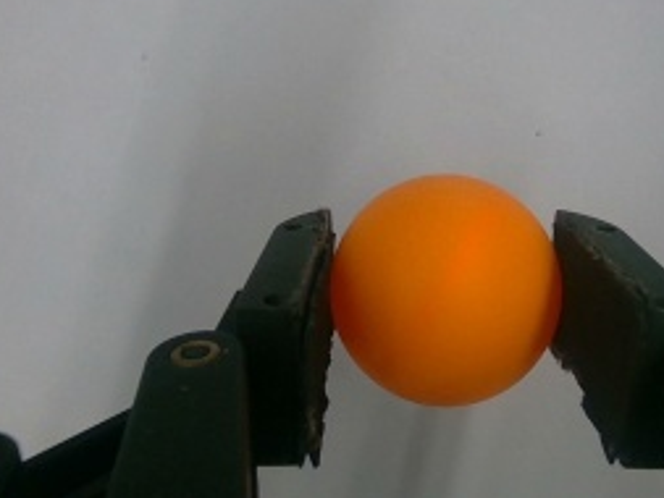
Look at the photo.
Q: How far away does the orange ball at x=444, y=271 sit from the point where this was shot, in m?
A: Roughly 0.077 m.
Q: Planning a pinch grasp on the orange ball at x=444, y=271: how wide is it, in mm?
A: About 34 mm.
